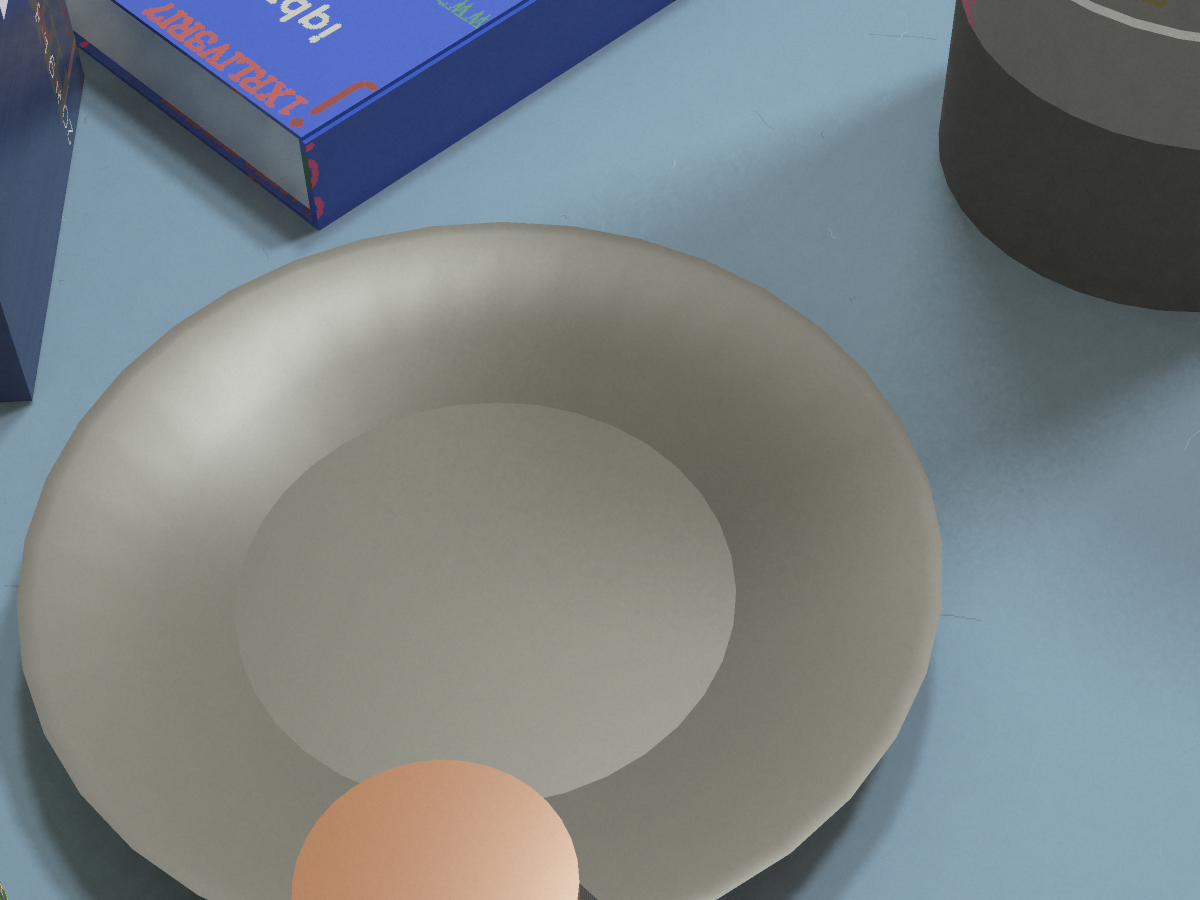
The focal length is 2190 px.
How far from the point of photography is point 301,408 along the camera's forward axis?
1.266ft

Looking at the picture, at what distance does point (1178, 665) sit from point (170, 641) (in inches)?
6.45

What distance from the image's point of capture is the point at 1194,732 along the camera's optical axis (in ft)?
1.145

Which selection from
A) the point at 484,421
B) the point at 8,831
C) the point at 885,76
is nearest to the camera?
the point at 8,831

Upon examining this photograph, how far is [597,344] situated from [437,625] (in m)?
0.063

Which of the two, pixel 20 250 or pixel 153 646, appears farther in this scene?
pixel 20 250

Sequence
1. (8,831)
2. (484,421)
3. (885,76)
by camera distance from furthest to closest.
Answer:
1. (885,76)
2. (484,421)
3. (8,831)

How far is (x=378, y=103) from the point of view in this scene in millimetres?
419

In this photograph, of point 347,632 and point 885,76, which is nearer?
point 347,632

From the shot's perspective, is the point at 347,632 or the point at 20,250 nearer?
the point at 347,632

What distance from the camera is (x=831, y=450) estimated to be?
37.1 centimetres

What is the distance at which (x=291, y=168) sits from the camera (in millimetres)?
425

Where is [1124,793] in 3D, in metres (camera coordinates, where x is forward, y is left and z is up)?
(0.342, -0.082, -0.054)

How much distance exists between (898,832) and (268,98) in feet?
0.606

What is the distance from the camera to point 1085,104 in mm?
382

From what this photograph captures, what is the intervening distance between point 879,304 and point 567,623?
0.096m

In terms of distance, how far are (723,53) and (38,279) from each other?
5.90 inches

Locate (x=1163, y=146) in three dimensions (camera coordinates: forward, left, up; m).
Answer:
(0.380, -0.098, 0.053)

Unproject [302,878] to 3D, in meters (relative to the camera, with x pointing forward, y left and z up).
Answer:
(0.228, 0.031, -0.045)

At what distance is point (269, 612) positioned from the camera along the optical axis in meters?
0.363

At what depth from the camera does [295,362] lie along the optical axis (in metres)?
0.389

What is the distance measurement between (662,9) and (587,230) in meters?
0.089

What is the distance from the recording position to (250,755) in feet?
1.115
